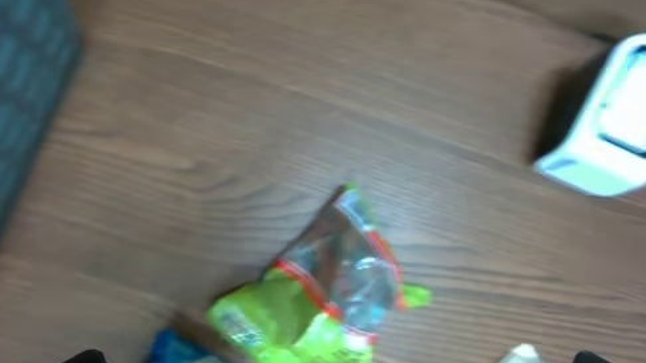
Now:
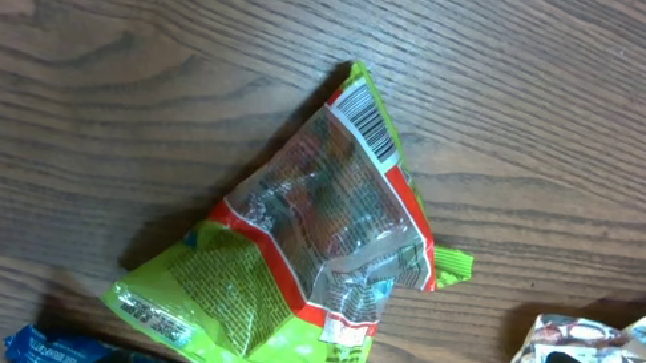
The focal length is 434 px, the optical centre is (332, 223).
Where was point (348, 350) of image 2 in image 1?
[356, 352]
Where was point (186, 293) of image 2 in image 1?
[259, 305]
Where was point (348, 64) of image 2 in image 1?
[345, 185]
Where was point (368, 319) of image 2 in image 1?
[368, 330]
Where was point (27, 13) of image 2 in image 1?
[189, 168]
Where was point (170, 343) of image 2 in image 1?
[247, 344]
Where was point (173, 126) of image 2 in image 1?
[254, 220]
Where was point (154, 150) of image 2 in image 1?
[243, 233]
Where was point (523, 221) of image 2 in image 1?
[460, 274]
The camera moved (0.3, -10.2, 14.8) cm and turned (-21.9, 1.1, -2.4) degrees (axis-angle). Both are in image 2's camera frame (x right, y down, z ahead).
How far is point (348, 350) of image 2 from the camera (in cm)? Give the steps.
Same point in image 1: (356, 352)
Lens distortion: small
With the camera's turn undone = (356, 352) rotated by (21.9, -1.1, 2.4) degrees = (345, 183)
Shift in y = 183 − 350 = -167 px
Pixels from centre = 183 − 223 = -40 px
Depth = (focal length × move down − pixels from centre × move ahead) ÷ shift = (434 × (-10.2) − (-40) × 14.8) ÷ (-167) = (-4426.8 − (-592)) ÷ (-167) = -3834.8 ÷ (-167) = 23.0 cm
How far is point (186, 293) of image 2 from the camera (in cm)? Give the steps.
Same point in image 1: (259, 305)
Lens distortion: small
With the camera's turn undone = (259, 305) rotated by (21.9, -1.1, 2.4) degrees = (250, 134)
Shift in y = 134 − 293 = -159 px
Pixels from centre = 134 − 223 = -89 px
Depth = (focal length × move down − pixels from centre × move ahead) ÷ shift = (434 × (-10.2) − (-89) × 14.8) ÷ (-159) = (-4426.8 − (-1317.2)) ÷ (-159) = -3109.6 ÷ (-159) = 19.6 cm
